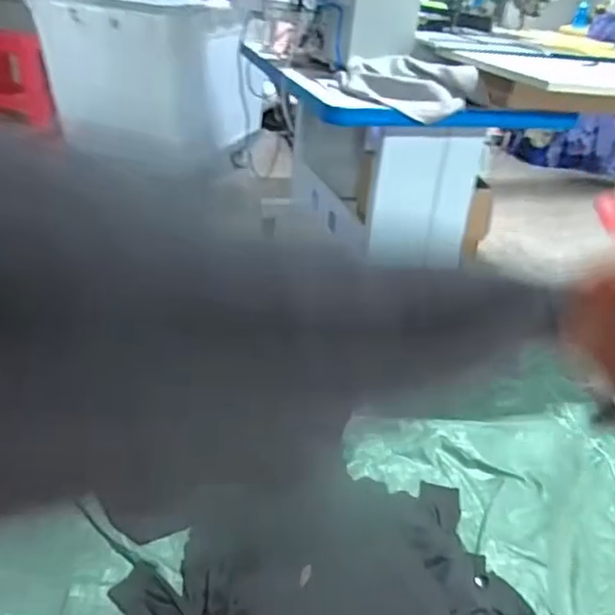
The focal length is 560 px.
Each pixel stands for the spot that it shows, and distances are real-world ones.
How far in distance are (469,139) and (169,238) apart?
1.309m

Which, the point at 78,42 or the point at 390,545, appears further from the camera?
the point at 78,42

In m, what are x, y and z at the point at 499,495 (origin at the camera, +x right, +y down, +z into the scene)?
(0.412, 0.403, 1.206)

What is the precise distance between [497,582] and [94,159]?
6.356 feet

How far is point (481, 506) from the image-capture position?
3.886ft

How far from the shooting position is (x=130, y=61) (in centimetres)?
199.4

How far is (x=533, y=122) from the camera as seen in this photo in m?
1.256

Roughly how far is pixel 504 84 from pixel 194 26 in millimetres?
1215

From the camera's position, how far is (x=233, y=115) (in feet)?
7.015

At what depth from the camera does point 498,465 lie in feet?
4.128

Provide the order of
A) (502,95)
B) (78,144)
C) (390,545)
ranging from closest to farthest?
(390,545) → (502,95) → (78,144)

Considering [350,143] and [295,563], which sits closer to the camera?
[295,563]

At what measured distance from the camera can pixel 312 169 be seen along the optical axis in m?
1.924

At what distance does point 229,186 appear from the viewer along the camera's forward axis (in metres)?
2.281

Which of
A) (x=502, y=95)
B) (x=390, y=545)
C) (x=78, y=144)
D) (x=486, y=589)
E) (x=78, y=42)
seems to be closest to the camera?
(x=390, y=545)

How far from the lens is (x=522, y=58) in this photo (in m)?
1.343

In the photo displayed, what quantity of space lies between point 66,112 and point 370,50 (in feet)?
4.193

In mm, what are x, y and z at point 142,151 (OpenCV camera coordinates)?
(-638, -603, 2180)

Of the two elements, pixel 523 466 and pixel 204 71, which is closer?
pixel 523 466

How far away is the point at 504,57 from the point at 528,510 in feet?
3.357

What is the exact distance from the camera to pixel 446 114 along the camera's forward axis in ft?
3.961

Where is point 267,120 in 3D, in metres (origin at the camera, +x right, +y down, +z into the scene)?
(-0.154, -0.714, 2.148)

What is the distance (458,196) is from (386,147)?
263 mm
